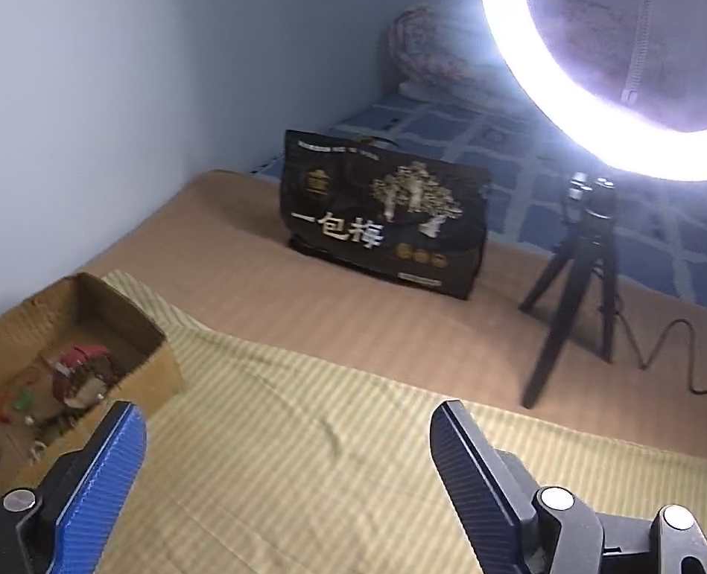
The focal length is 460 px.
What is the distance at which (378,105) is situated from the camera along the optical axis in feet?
3.580

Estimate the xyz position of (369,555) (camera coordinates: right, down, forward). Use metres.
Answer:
(0.017, 0.183, 0.277)

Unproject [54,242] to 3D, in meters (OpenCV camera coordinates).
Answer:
(-0.372, -0.057, 0.483)

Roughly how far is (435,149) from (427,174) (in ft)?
1.474

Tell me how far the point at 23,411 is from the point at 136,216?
1.118 ft

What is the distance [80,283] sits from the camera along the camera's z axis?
1.345ft

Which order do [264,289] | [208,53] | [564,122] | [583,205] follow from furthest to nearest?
[208,53], [264,289], [583,205], [564,122]

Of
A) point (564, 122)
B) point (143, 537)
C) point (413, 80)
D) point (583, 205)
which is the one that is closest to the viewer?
point (143, 537)

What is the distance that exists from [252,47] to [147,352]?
1.821ft

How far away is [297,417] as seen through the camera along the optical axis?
369 mm

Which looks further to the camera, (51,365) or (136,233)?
(136,233)

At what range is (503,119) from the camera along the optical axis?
1.019 m

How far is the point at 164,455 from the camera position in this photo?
32.9cm

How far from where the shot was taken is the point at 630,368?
0.411 metres

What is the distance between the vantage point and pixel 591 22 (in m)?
0.248

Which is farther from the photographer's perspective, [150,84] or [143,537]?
[150,84]

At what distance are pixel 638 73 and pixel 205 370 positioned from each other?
43.2 cm

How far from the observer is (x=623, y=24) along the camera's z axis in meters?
0.233

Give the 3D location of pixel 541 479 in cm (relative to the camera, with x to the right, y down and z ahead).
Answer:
(15.4, 14.9, 31.9)

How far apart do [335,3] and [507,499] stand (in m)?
1.010

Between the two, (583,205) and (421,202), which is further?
(421,202)

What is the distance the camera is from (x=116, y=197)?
0.554m

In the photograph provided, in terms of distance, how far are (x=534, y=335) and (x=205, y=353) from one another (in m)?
0.333
